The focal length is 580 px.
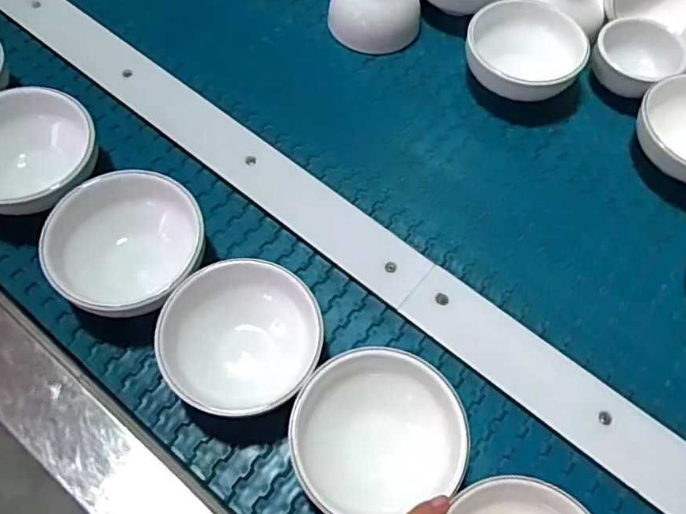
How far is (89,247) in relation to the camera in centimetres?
45.8

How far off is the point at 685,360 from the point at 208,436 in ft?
1.240

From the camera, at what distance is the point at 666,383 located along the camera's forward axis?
0.454 meters

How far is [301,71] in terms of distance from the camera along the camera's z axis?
610 millimetres

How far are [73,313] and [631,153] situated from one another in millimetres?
519

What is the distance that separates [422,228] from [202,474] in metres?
0.269

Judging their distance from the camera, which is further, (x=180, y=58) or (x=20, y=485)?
(x=20, y=485)

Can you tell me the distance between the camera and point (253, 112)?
0.575 metres

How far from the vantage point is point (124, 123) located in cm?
54.5

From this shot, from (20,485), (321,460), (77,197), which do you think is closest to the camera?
(321,460)

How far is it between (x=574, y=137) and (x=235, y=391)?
39.7 cm

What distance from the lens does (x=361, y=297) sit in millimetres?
481

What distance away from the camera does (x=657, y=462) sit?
1.393 ft

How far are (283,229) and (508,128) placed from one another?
243mm

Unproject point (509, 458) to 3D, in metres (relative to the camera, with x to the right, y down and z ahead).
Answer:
(0.121, 0.147, 0.423)

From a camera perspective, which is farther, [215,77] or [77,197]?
[215,77]

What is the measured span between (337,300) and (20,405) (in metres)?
0.239

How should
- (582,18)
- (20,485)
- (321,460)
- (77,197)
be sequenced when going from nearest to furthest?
(321,460), (77,197), (582,18), (20,485)

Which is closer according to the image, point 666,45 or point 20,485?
point 666,45

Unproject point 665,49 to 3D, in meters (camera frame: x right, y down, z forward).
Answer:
(0.319, -0.206, 0.575)

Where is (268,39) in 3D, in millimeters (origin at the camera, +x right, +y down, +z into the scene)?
(-80, -234, 621)

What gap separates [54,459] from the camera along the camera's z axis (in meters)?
0.366

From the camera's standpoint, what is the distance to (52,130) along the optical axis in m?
0.498
